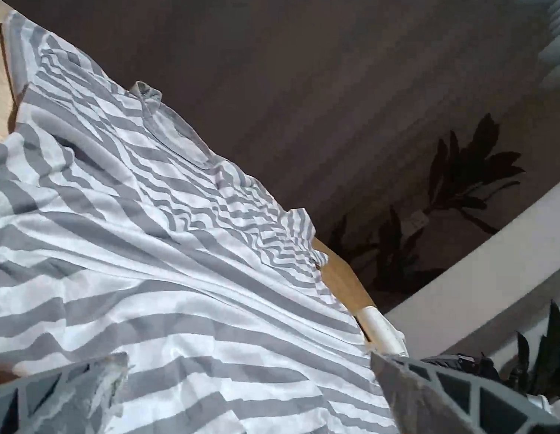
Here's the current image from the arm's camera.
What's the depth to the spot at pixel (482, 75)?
about 5.1 feet

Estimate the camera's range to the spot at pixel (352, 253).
about 5.4 feet

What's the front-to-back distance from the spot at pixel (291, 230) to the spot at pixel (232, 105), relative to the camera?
about 1.8 feet

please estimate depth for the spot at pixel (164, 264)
about 0.9 feet

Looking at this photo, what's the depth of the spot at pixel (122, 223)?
about 0.9 feet

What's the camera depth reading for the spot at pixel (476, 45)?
about 4.7 feet

